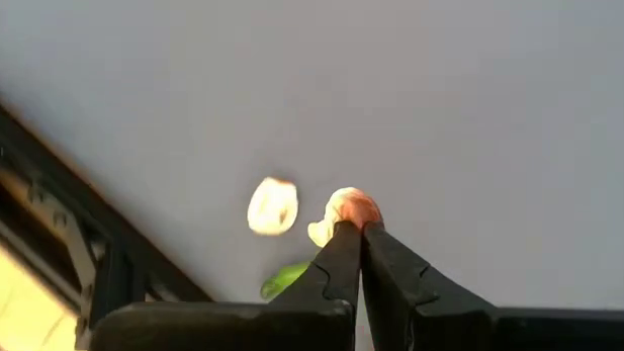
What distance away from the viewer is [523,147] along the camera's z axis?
15.3 centimetres

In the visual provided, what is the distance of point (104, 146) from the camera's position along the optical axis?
22.3cm

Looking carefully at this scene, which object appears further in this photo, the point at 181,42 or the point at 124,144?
the point at 124,144

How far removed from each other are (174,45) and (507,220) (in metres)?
0.207

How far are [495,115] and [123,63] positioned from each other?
21.5 centimetres

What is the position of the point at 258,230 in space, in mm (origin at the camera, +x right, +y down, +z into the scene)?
(-33, 34, 202)

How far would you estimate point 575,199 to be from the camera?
152 millimetres

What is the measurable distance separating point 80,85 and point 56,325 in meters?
0.206

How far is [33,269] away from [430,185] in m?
0.271

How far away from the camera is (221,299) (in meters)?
0.223

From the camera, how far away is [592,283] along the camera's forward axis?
0.157 m

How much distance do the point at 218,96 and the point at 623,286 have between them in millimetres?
231

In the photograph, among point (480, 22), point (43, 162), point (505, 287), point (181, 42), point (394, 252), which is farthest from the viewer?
point (43, 162)

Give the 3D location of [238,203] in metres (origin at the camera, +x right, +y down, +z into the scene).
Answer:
(-0.046, 0.018, 0.203)

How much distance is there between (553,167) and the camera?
0.151 metres

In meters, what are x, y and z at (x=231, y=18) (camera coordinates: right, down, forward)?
(-0.044, -0.086, 0.180)

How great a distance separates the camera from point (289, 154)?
0.187 metres

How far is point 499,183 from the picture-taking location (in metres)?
0.160

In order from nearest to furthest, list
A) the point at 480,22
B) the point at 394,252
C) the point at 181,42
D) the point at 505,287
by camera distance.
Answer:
1. the point at 394,252
2. the point at 480,22
3. the point at 505,287
4. the point at 181,42

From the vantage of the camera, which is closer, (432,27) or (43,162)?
(432,27)

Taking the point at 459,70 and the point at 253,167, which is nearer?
the point at 459,70

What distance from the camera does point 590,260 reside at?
15.5 cm
